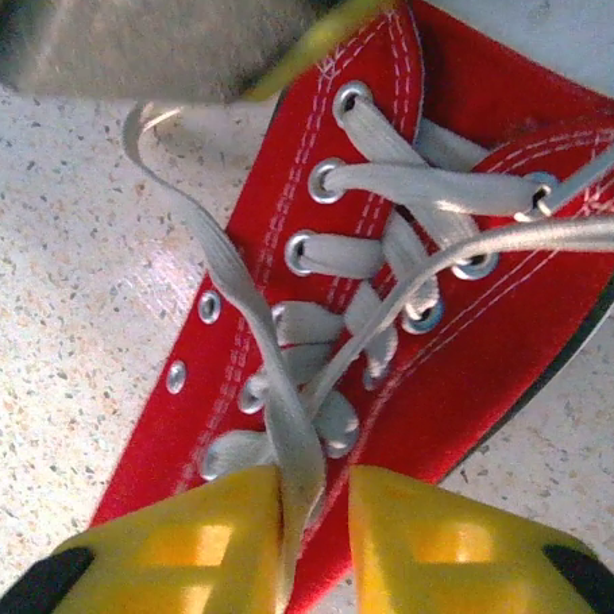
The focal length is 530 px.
From the camera's view, does the gripper sit left or right of the red canvas shoe? Answer: Left
Does 100 millimetres of forward motion undershoot the eyelet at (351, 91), in terms of where the gripper's fingertips end up? Yes or no? Answer: No
Looking at this image, if the gripper moves 50 millimetres forward, will the fingertips stop short of the red canvas shoe? Yes or no? Answer: No
In the image, does the red canvas shoe appear up or down from the eyelet? Answer: Down
